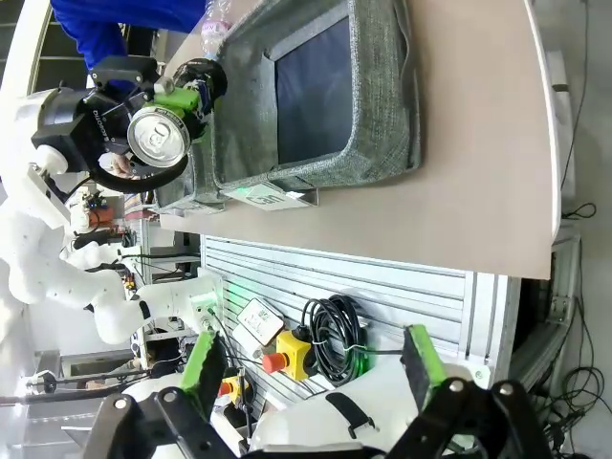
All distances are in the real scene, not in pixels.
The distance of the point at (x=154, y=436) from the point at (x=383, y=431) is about 13 inches.
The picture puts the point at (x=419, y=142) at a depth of 11 inches.
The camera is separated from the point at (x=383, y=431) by 13 inches.
